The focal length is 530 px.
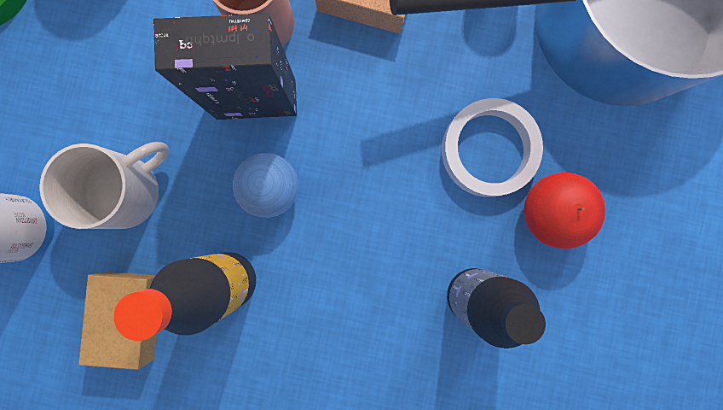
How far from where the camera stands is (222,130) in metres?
0.564

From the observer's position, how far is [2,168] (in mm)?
560

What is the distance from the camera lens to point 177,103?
0.565m

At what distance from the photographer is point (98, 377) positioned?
21.67 inches

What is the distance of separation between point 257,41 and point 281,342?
31.2cm

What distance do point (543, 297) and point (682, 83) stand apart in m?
0.245

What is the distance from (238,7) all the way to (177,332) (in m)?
0.350

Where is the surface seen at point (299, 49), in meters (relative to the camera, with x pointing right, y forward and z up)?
(-0.067, 0.570, 0.168)

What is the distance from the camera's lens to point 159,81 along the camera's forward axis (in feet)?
1.857

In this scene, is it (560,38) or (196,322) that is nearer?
(196,322)

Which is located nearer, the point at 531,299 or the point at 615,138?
the point at 531,299

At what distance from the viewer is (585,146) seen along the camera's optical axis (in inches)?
22.38

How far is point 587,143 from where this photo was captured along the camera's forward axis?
1.866ft

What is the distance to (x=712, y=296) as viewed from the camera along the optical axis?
1.846ft

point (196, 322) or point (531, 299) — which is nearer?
point (196, 322)

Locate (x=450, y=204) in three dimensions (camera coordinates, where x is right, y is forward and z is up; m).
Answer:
(0.095, 0.564, 0.000)

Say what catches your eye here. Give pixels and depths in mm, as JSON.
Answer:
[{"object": "bottle", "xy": [187, 296], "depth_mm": 376}, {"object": "mug", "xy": [96, 186], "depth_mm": 556}, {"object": "box", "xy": [227, 64], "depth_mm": 390}]

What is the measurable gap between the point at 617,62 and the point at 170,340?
515 millimetres
